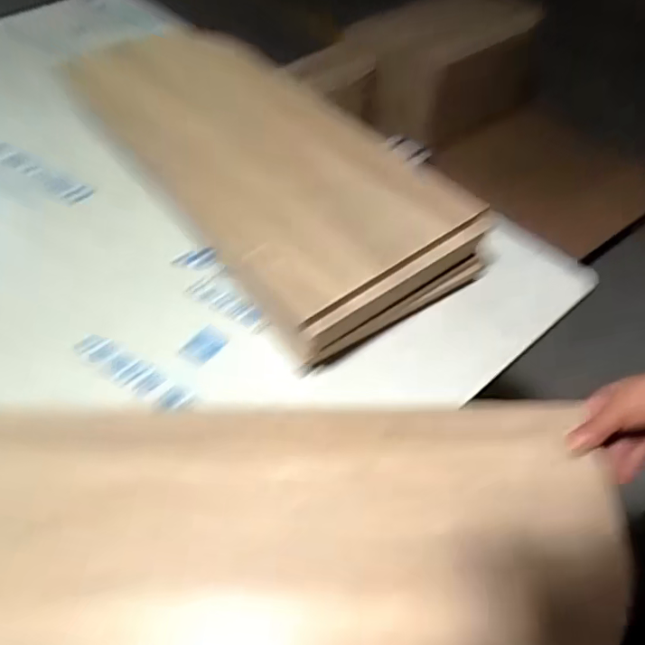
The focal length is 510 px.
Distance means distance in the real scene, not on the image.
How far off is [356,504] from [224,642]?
0.140m

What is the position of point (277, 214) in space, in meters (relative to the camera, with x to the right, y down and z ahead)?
(-0.047, -0.114, 0.548)

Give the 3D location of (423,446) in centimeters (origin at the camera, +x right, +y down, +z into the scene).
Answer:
(9.0, 11.1, 45.4)

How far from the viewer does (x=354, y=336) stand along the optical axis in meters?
0.514

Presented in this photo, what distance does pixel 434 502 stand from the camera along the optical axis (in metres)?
0.421

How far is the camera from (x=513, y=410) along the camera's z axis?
47.3 cm

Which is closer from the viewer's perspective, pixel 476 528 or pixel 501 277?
pixel 476 528

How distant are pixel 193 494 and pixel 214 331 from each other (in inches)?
6.62

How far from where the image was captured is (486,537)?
402mm

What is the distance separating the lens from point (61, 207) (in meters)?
0.674

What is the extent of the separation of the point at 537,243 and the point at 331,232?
0.262 metres

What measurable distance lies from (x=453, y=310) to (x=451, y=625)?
31.6cm

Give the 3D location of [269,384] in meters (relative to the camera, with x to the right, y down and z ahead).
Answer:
(-0.051, 0.060, 0.496)

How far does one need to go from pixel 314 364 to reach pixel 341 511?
0.486ft

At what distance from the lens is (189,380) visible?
0.504m

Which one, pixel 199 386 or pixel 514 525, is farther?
pixel 199 386

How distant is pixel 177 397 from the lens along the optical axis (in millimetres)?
494

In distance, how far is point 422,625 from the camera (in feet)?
1.223

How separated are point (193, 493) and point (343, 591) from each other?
14.6cm

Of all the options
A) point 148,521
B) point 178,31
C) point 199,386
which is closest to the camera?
point 148,521

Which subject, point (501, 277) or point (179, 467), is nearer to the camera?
point (179, 467)

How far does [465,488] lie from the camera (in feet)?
1.410

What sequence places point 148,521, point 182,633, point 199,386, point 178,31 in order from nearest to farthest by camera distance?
point 182,633
point 148,521
point 199,386
point 178,31
